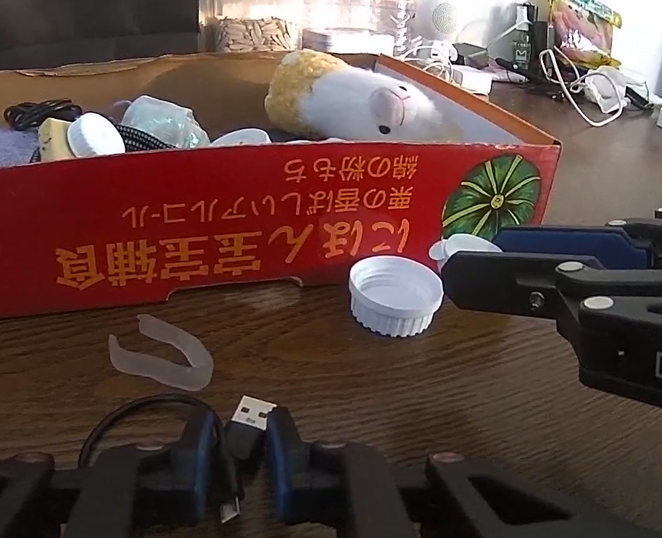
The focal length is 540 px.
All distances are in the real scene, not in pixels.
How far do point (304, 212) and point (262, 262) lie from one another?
0.03 m

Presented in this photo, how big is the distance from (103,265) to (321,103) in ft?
0.57

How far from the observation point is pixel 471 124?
1.045 ft

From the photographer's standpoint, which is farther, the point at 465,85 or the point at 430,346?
the point at 465,85

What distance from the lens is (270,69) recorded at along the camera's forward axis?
40.2cm

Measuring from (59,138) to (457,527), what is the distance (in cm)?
22.0

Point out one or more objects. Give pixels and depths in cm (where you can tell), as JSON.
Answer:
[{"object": "small bottle", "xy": [93, 138], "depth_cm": 21.9}, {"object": "box", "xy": [129, 254], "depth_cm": 20.4}, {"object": "black USB cable", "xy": [245, 428]}, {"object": "clear plastic clip", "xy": [189, 375]}, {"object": "plush sheep", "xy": [361, 106], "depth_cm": 30.1}]

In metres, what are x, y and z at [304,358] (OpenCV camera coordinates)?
(-0.010, 0.034, 0.207)

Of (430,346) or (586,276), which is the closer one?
(586,276)

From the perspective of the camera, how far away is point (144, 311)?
218 millimetres

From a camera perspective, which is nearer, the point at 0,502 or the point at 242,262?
the point at 0,502

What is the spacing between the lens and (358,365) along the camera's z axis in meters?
0.21

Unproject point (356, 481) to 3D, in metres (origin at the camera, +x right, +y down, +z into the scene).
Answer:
(0.005, 0.036, 0.087)

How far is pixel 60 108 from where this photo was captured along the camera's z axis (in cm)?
26.3

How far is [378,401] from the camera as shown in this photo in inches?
7.57

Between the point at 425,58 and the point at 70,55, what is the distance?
0.49 metres

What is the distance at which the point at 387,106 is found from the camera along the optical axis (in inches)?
11.35

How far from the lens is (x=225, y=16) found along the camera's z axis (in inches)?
22.02
